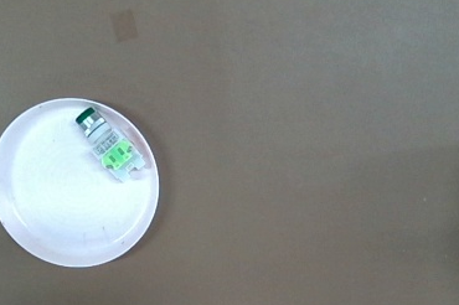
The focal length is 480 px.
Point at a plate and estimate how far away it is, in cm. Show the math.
Location: (78, 217)
Opposite edges: (73, 98), (73, 265)
Size in the image = 265 - 98 = 167 px
Real size ~ 18.5 cm
Distance = focal length * real size / size in the image = 480 * 18.5 / 167 = 53.2 cm
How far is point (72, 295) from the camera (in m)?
0.563
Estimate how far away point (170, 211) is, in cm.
54.2
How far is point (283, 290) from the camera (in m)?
0.555
